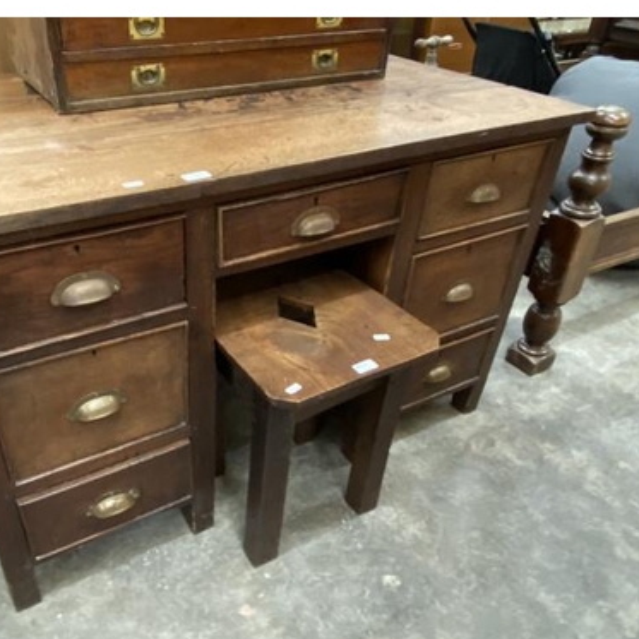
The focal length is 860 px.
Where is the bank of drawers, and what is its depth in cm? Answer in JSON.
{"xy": [84, 376], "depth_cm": 149.7}
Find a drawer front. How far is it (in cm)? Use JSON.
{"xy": [194, 28], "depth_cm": 163.0}
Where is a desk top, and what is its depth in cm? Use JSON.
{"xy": [146, 149], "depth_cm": 147.9}
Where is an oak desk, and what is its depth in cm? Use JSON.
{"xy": [146, 264], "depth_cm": 143.2}
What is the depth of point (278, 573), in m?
1.830
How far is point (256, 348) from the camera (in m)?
1.618
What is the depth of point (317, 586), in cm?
180.5
